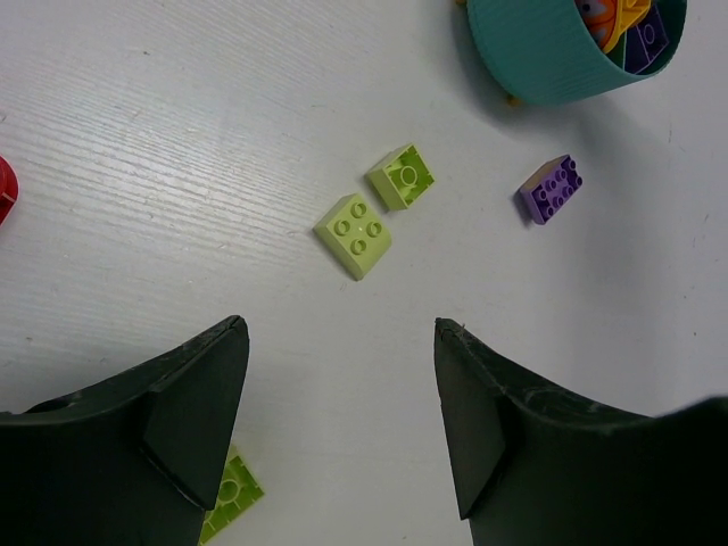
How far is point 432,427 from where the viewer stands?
0.337m

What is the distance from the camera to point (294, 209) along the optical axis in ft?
0.909

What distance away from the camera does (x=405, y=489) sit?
0.325m

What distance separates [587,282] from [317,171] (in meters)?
0.296

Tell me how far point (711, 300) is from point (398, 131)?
0.506 m

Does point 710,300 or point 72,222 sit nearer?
point 72,222

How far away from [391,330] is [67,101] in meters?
0.230

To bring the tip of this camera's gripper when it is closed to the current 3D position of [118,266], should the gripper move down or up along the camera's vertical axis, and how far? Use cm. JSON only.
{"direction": "up", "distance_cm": 2.2}

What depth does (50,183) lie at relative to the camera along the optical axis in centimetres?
21.4

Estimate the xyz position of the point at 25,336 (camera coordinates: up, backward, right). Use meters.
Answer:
(-0.028, -0.210, -0.157)

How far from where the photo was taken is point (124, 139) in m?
0.229

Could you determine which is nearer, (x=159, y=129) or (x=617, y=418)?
(x=617, y=418)

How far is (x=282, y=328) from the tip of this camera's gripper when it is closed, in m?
0.132

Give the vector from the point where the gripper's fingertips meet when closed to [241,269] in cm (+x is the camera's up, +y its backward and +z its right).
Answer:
(2.2, -11.2, -6.1)

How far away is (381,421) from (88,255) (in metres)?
0.210

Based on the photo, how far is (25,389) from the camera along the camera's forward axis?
0.211 meters

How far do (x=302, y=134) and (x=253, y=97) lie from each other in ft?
0.118

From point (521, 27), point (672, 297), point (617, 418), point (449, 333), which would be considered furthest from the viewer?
point (672, 297)

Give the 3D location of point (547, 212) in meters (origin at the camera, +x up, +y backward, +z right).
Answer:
(0.053, -0.362, 0.157)

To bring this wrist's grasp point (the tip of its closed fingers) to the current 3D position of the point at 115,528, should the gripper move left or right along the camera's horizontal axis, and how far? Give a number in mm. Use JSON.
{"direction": "left", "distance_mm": 35}

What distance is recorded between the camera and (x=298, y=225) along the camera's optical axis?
279mm

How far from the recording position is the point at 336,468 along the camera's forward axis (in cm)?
29.6

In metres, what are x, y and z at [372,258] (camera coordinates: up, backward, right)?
(0.012, -0.288, 0.011)

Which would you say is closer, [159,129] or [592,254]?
[159,129]

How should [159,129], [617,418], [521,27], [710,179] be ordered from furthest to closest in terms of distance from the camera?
1. [710,179]
2. [521,27]
3. [159,129]
4. [617,418]

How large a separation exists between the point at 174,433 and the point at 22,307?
170 millimetres

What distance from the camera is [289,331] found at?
0.277 meters
